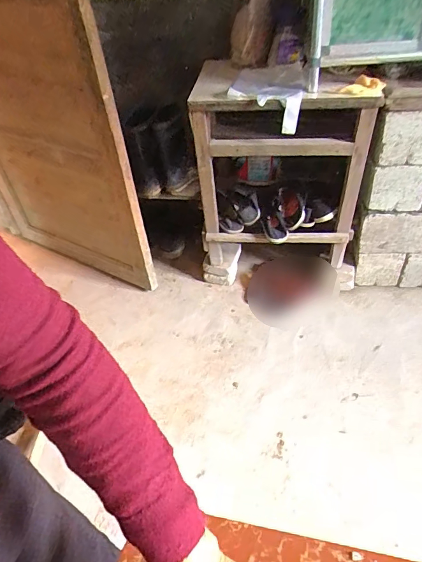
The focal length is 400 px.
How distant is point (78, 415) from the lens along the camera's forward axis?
27.6cm

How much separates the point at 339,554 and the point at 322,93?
1103 mm

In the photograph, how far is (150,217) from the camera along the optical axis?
5.289 ft

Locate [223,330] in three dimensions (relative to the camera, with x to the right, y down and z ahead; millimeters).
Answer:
(44, 174, 1405)

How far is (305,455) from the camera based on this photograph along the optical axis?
108.0cm

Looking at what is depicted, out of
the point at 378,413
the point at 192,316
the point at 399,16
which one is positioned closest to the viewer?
the point at 399,16

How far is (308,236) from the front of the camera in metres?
1.364

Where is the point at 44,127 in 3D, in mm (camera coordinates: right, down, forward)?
(-533, -491, 1277)

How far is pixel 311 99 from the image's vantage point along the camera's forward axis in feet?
3.700

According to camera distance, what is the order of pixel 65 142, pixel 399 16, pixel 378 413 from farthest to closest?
pixel 65 142
pixel 378 413
pixel 399 16

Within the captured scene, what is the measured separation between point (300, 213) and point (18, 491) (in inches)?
45.57

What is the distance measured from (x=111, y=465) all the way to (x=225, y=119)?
3.924 ft

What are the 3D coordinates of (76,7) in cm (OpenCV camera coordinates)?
(-31.4, -64.0, 93.5)

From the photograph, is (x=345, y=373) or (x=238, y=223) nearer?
(x=345, y=373)

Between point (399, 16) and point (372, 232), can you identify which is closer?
point (399, 16)

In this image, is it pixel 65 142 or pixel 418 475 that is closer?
pixel 418 475

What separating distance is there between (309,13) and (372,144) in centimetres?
42.4

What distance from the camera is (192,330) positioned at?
4.651ft

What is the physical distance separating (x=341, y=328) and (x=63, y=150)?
1.103 m

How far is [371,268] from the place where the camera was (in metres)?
1.465

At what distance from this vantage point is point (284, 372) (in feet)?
4.115

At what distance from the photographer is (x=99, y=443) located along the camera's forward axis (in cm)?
27.9

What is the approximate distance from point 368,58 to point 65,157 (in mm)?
981
